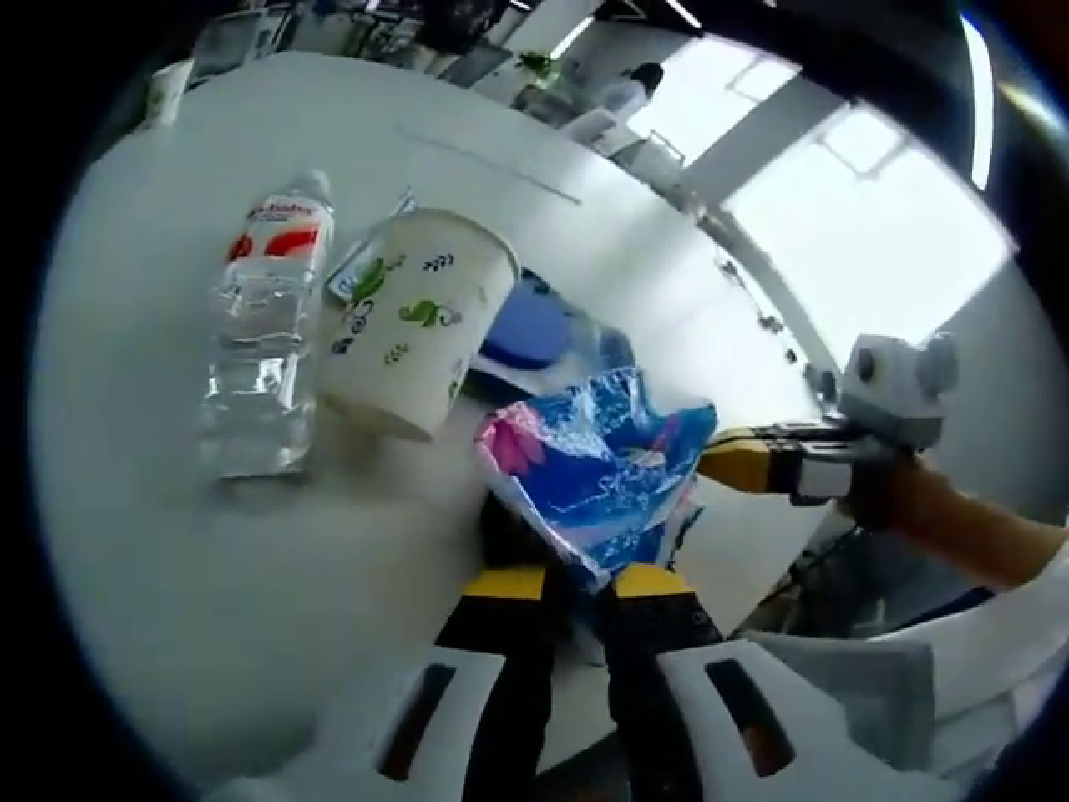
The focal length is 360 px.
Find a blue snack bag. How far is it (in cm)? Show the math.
Position in the image: (592, 460)
Edges: (552, 395), (667, 518)
Size in the image = sqrt((667 - 552)^2 + (518 - 395)^2) = 168 px
True size ≈ 6.8 cm
Depth = focal length * true size / size in the image = 360 * 6.8 / 168 = 14.6 cm
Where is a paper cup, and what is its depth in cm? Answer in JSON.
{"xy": [428, 299], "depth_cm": 11.4}
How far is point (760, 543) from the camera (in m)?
0.303
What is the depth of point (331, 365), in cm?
10.3
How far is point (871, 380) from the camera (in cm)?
16.6
